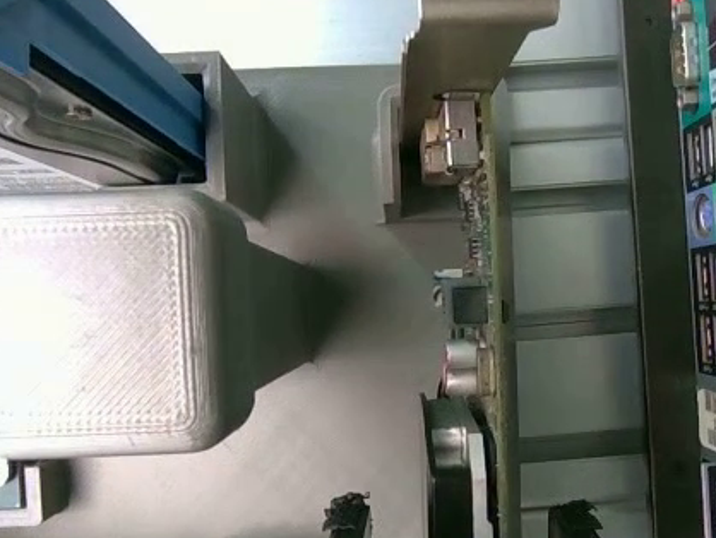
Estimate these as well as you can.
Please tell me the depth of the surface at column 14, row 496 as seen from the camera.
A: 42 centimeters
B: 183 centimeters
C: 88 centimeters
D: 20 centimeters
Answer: D
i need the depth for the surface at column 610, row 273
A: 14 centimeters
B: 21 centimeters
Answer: B
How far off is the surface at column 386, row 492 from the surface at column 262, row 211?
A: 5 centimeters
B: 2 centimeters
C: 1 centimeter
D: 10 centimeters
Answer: D
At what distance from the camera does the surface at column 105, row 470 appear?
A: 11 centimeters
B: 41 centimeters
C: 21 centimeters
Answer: C
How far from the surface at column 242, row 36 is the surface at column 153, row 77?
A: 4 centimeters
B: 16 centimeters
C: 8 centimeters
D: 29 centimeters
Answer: C
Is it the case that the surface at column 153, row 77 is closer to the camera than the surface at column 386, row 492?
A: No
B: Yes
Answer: B
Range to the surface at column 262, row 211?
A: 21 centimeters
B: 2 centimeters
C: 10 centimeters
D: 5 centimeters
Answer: A
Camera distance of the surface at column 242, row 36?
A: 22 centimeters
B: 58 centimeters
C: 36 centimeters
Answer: A
